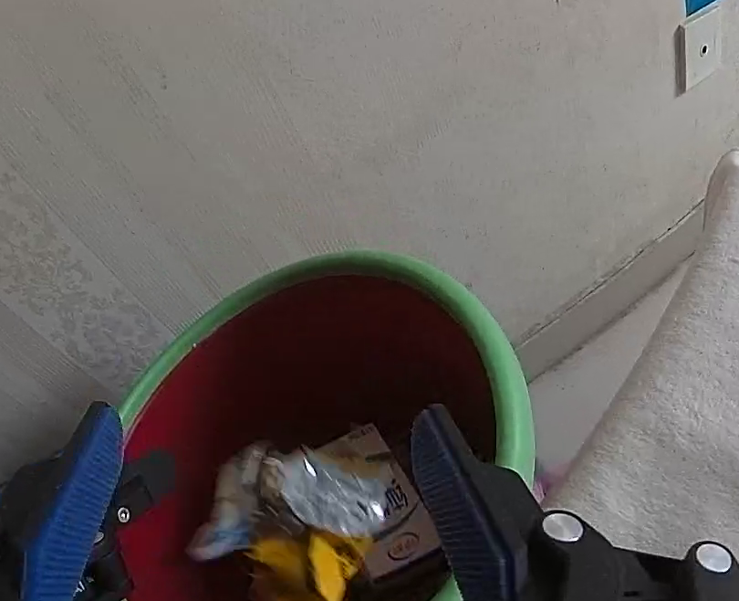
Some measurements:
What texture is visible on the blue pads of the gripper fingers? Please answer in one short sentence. The blue pads have a ribbed texture of fine parallel ridges.
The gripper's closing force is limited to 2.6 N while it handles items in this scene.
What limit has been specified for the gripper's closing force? 2.6 N
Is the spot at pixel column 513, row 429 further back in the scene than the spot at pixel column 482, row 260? No.
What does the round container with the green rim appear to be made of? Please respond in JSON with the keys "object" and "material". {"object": "round container with green rim", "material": "plastic"}
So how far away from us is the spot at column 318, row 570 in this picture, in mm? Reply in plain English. Seen from the camera, the spot at column 318, row 570 lies at a depth of 311 mm.
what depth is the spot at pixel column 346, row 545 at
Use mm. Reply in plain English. The z-distance from the camera to the spot at pixel column 346, row 545 is 327 mm.
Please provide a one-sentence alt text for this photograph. A gripper is positioned over a green-rimmed bin with a red interior that holds discarded wrappers and a small box.
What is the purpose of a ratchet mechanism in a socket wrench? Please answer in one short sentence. It allows the handle to turn the fastener in one direction and swing back freely without the socket being removed.
